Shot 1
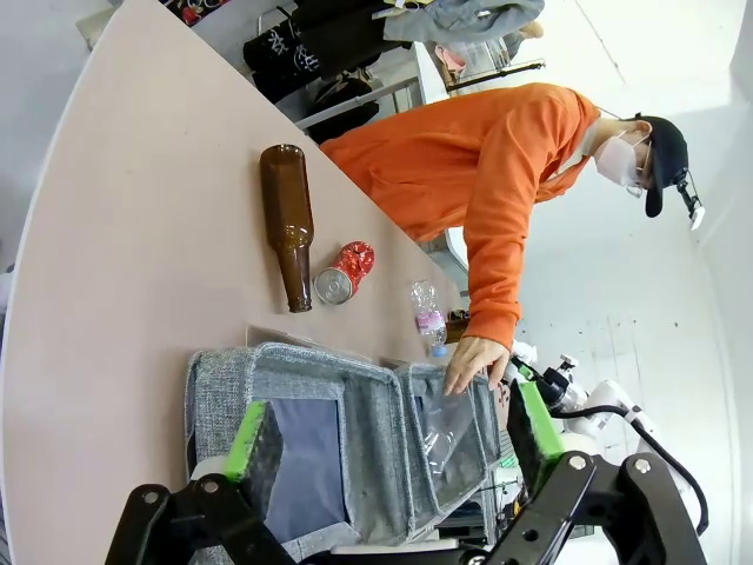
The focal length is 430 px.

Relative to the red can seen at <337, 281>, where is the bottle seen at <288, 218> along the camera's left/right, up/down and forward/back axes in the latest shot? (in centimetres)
4.9 centimeters to the left; 7.0 centimeters up; 7.4 centimeters back.
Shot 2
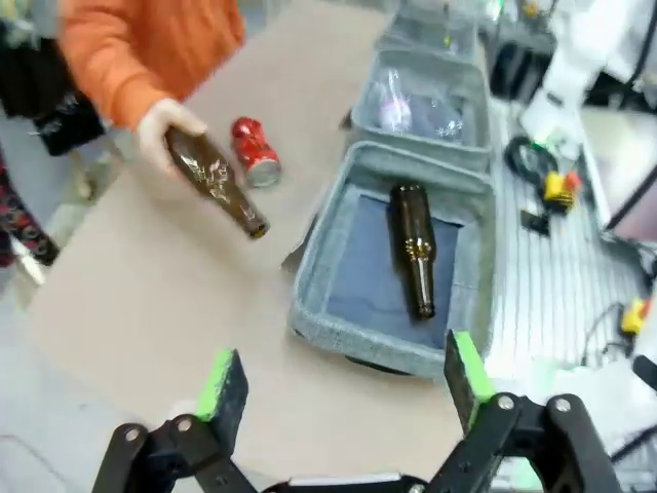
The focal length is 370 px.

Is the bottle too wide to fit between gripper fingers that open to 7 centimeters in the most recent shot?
No.
